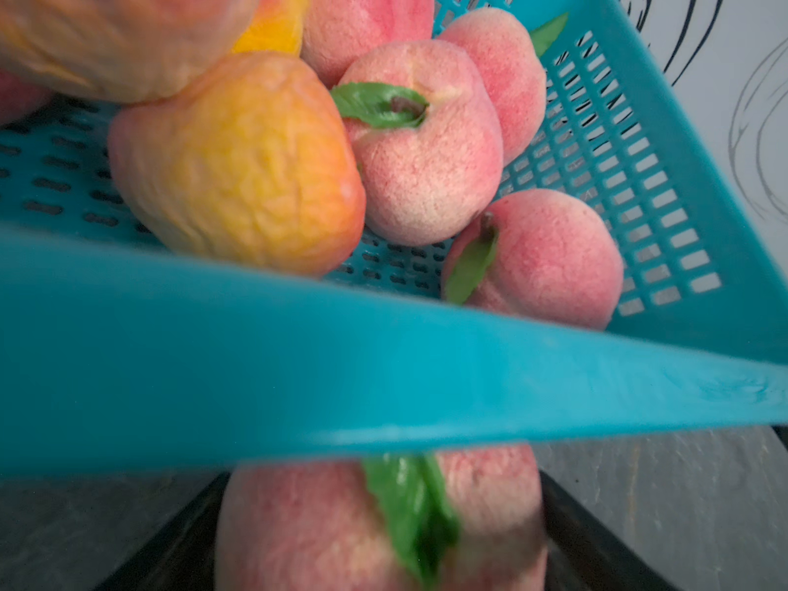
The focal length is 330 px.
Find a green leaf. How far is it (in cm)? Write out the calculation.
Position in the image: (383, 105)
Endpoints: (379, 82), (379, 128)
Size in pixels = 128 - 82 = 46 px
True size ≈ 1.7 cm
Depth = focal length * true size / size in pixels = 330 * 1.7 / 46 = 12.2 cm
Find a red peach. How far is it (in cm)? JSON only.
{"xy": [554, 274], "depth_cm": 12.4}
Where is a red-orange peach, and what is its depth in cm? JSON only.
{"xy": [301, 526], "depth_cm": 5.6}
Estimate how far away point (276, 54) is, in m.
0.091
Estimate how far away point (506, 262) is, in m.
0.131
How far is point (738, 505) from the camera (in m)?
0.256
